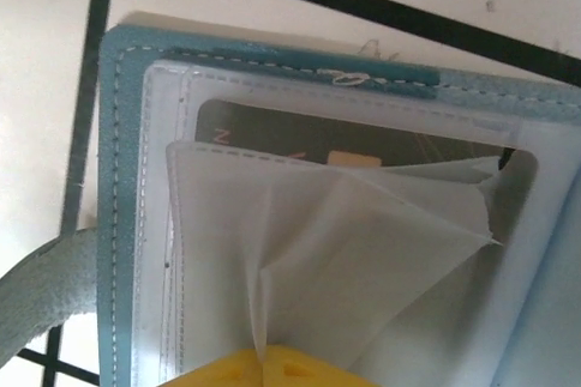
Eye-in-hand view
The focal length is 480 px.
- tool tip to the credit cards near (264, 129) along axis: 0.5in
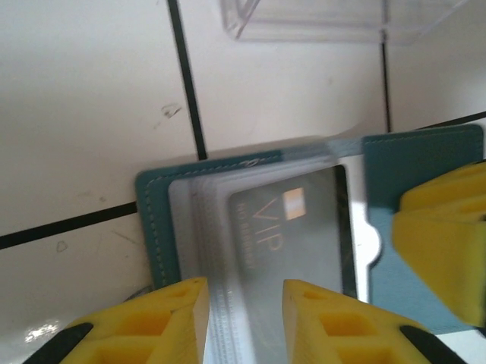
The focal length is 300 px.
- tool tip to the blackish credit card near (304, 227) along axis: 1.1in
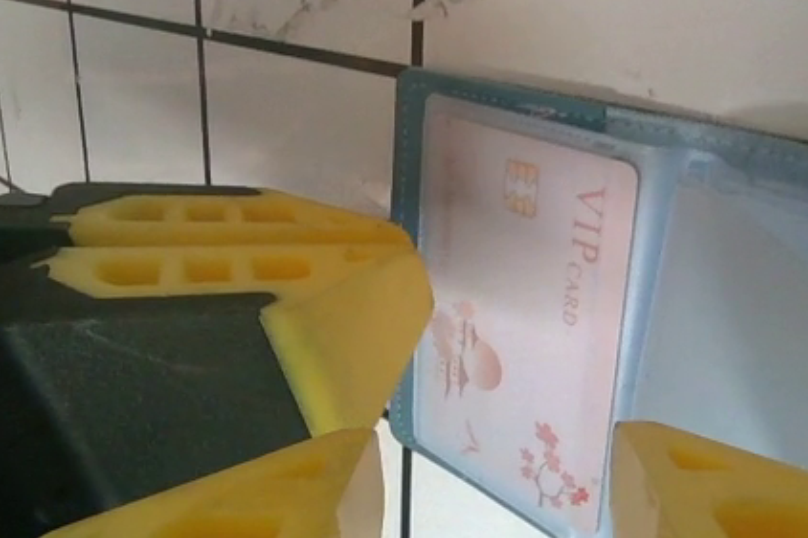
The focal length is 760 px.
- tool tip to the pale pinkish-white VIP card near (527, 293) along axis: 2.9in
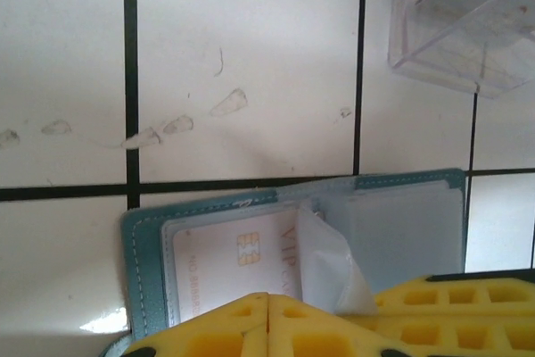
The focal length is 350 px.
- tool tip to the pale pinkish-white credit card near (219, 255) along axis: 1.4in
